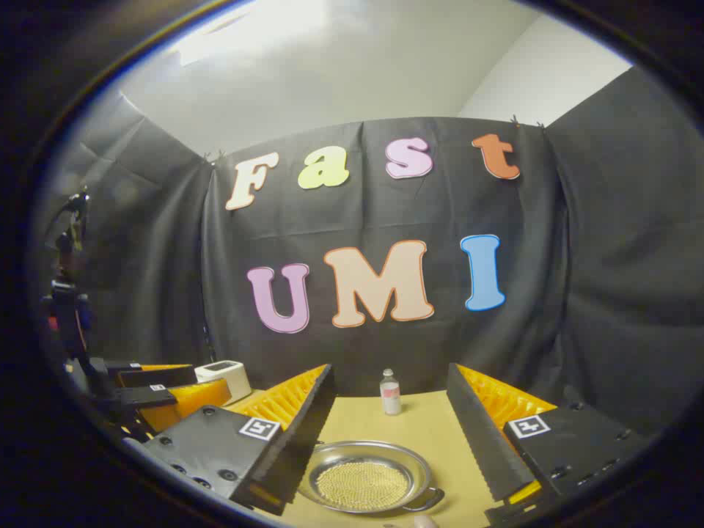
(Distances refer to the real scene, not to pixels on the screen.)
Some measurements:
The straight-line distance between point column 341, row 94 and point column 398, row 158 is 67.6 centimeters.
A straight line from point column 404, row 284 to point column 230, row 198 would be 91.8 centimeters long.
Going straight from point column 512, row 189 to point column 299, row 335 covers 111.3 centimeters.
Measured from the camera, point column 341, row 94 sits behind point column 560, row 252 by 32.6 centimeters.
